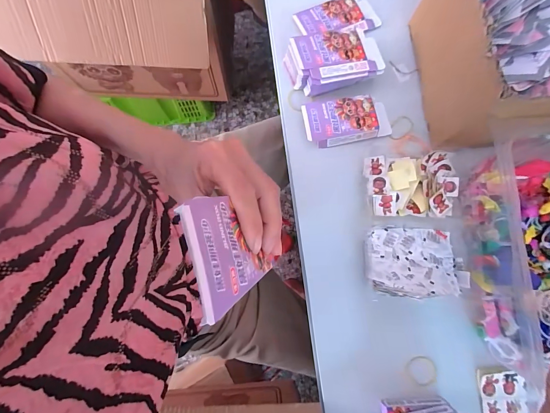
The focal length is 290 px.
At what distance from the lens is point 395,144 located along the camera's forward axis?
1.608ft

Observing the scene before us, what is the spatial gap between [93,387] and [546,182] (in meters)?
0.604

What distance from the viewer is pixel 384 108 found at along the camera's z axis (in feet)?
1.645

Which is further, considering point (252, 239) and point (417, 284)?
point (417, 284)

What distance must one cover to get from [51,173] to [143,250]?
10.8 cm

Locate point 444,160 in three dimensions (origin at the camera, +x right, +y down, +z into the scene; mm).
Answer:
(270, -74, 454)

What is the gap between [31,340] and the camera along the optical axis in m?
0.193

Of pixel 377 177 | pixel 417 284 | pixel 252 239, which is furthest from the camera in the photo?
pixel 377 177

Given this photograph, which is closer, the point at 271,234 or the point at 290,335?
the point at 271,234

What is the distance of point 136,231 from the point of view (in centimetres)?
28.4

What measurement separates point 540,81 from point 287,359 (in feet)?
1.963

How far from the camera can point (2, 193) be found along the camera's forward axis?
0.191 meters

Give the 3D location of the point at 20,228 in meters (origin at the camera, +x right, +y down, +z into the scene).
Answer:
(-0.176, 0.015, 0.198)

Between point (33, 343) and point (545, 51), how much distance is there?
0.671 meters

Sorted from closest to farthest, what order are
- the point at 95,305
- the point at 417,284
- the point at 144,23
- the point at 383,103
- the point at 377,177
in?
the point at 95,305
the point at 417,284
the point at 377,177
the point at 383,103
the point at 144,23

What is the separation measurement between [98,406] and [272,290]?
369 mm

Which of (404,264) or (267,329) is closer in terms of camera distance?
(404,264)

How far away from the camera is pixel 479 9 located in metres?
0.356

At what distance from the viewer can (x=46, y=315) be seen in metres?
0.205

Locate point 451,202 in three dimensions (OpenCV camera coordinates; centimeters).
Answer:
(28.1, -0.7, 45.4)

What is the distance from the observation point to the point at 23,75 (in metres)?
0.262

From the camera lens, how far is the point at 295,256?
1.135 meters

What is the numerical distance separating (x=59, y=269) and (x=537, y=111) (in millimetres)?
544
